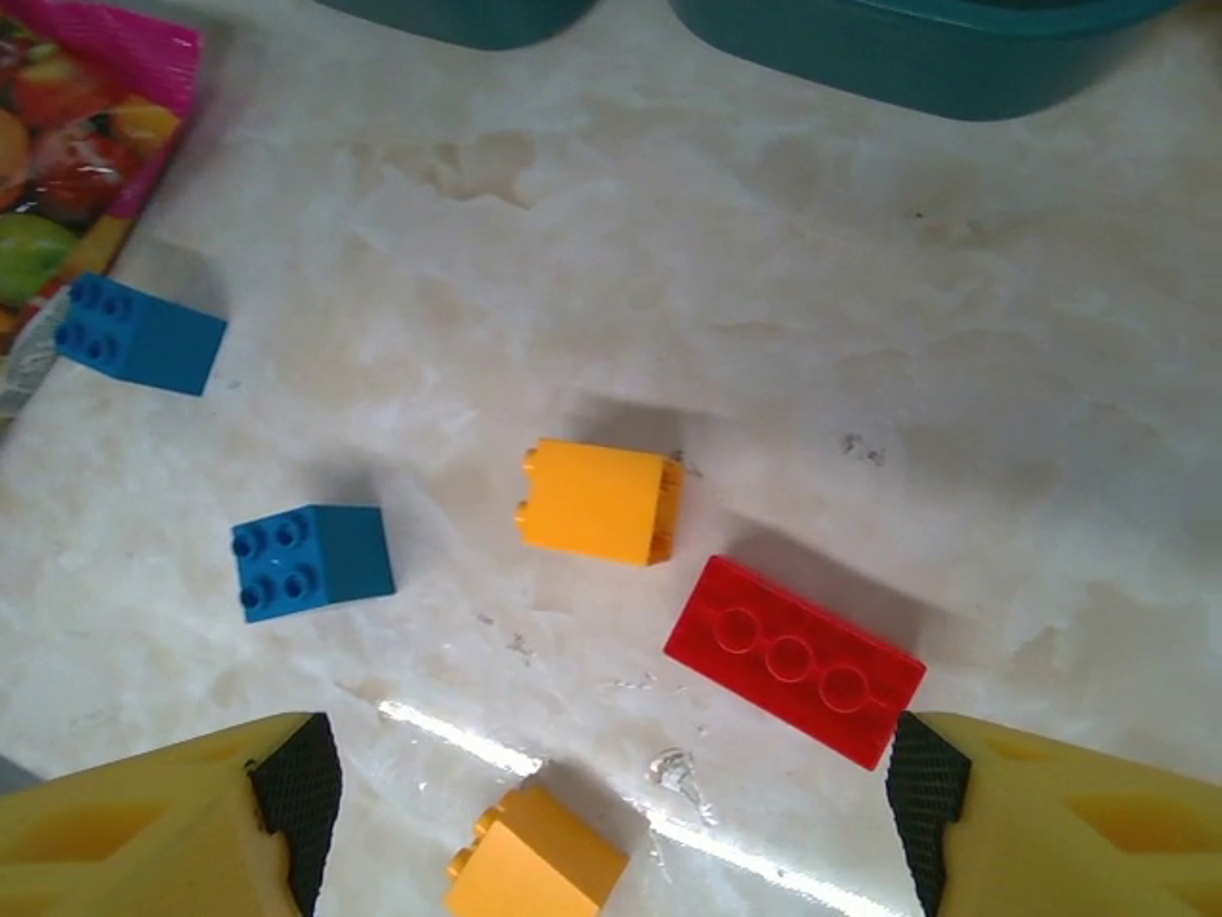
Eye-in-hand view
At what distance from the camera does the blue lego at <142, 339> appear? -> 26.1 cm
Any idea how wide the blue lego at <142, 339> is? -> 3.0 cm
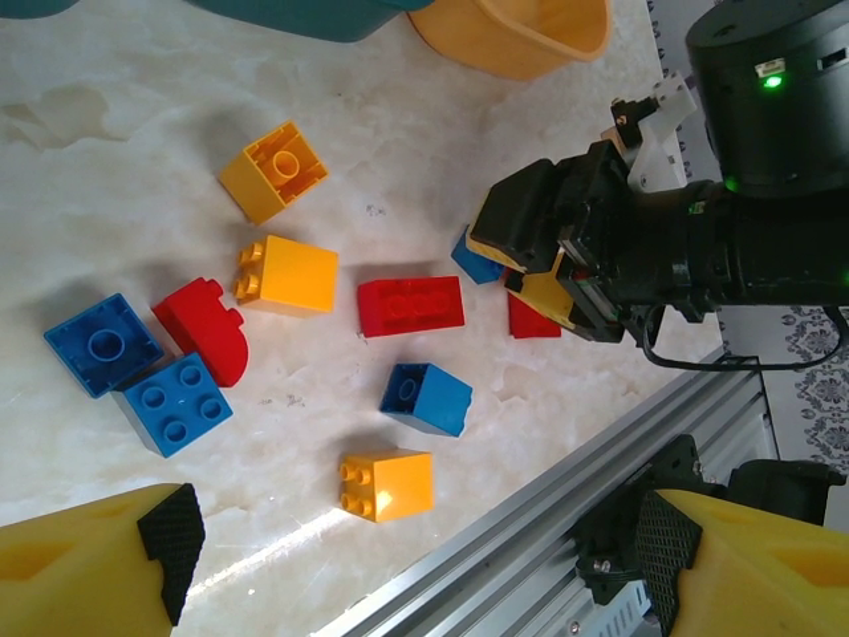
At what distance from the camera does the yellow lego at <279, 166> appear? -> 25.3 cm
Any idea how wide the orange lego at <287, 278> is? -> 4.9 cm
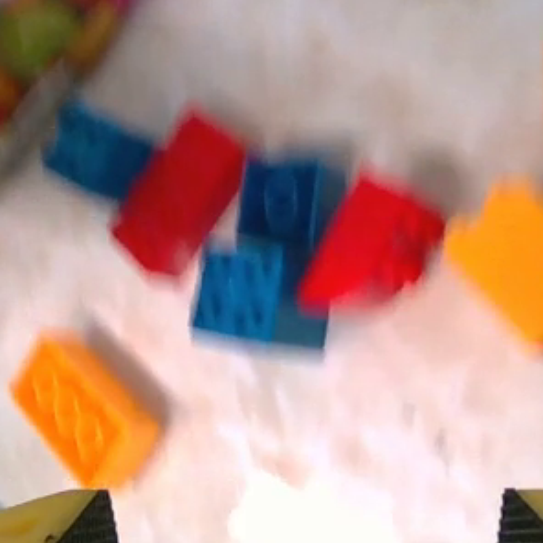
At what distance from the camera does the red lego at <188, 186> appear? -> 27.6 cm
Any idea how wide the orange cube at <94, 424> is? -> 3.7 cm
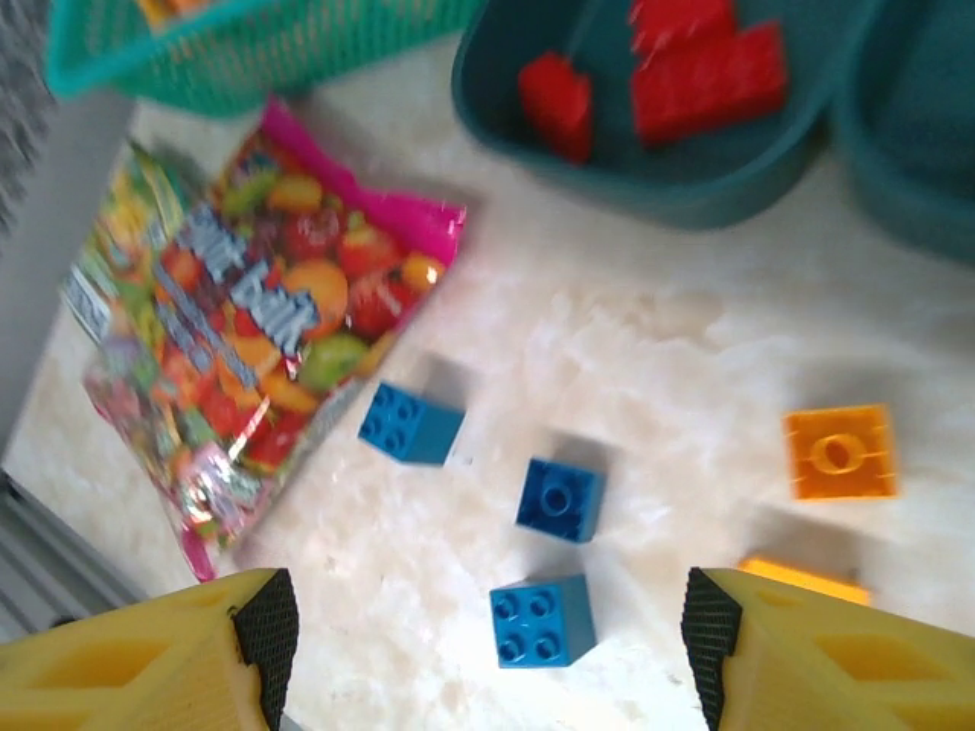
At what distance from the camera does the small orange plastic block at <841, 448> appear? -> 20.6 cm
